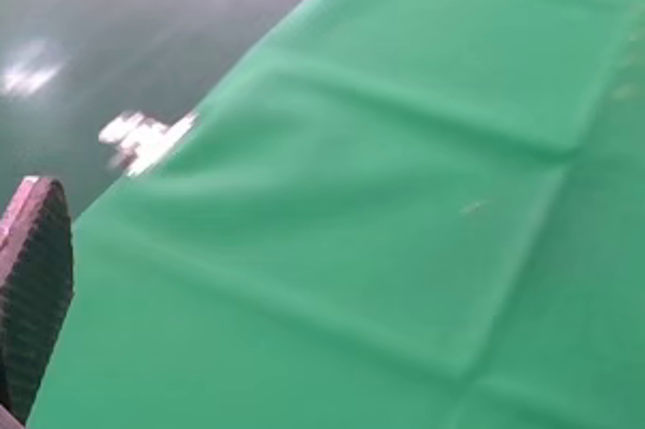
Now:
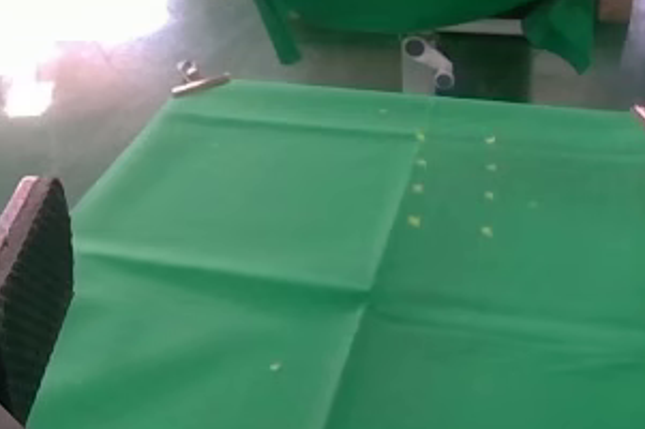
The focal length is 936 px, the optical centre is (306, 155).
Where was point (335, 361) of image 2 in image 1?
[531, 215]
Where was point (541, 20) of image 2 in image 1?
out of view
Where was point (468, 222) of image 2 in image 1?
out of view
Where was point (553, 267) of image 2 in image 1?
out of view
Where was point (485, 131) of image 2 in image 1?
out of view
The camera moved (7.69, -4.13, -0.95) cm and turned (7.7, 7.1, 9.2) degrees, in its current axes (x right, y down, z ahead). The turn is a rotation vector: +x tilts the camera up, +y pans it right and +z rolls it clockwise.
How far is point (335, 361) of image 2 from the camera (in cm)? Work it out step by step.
In image 1: (531, 215)
Lens distortion: small
With the camera's turn undone = (531, 215) rotated by (-7.7, -7.1, -9.2) degrees = (431, 312)
Disparity in x = 431 - 335 = 96 px
Pixels from centre = 431 - 306 = 125 px
Depth = (focal length * move right - pixels from centre * move ahead) / disparity = (936 * 7.69 - 125 * (-0.95)) / 96 = (7197.84 - (-118.75)) / 96 = 7316.59 / 96 = 76.2 cm
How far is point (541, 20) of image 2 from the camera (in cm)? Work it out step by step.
In image 1: out of view, so can't triangulate
Depth by eye ≈ 142.2 cm
